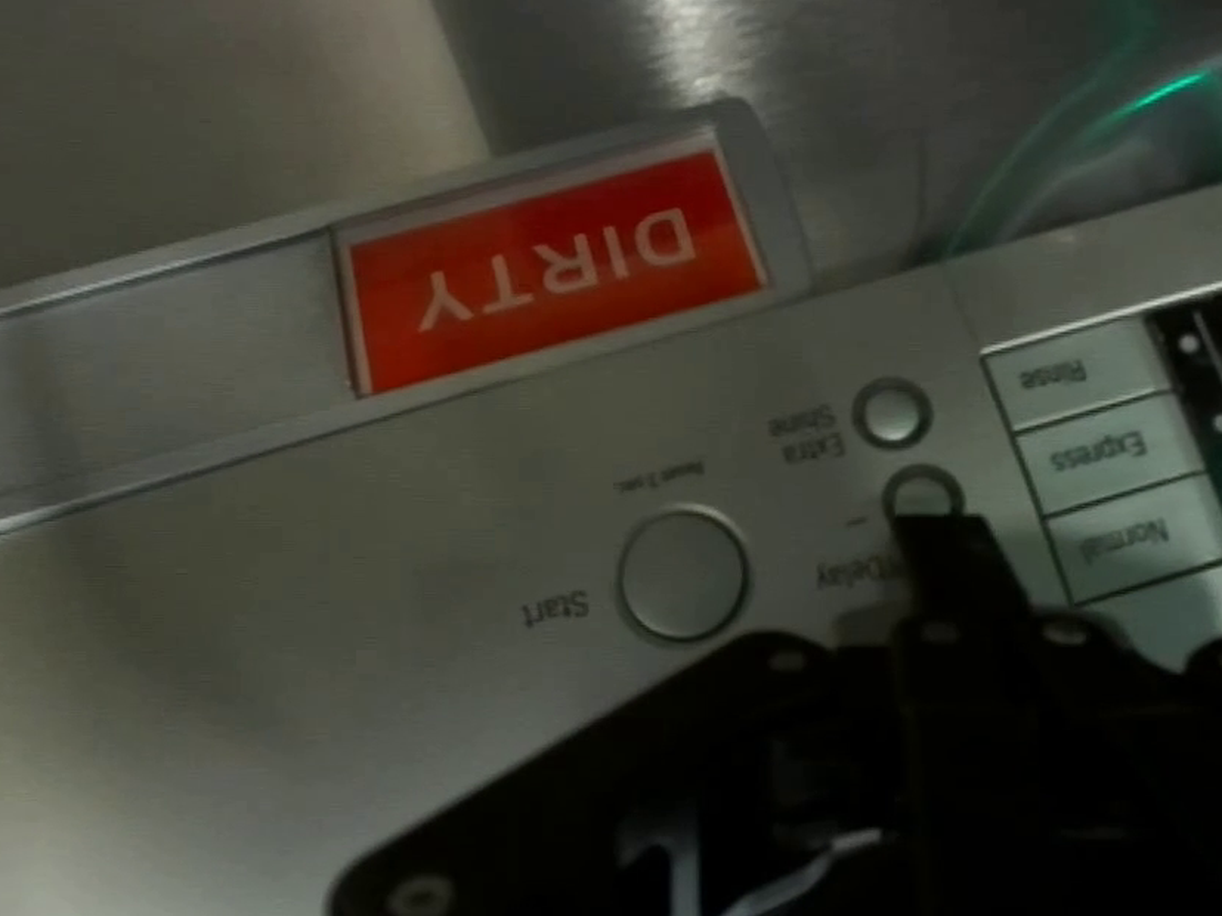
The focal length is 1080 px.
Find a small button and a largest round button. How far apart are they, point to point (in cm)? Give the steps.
Small button: pixel (893, 414), depth ≈ 18.4 cm
Largest round button: pixel (684, 573), depth ≈ 17.8 cm
Offset across the image ≈ 4.4 cm
Depth offset = 18.4 − 17.8 = 0.6 cm
Straight-line distance = √(offset across the image² + depth offset²) = √(4.4² + 0.6²) = 4.4 cm
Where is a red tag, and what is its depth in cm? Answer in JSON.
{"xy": [553, 266], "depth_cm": 20.8}
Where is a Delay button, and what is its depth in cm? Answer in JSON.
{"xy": [921, 488], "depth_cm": 18.0}
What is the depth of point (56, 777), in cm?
17.3
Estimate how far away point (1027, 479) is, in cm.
18.0
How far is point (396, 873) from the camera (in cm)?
8.7
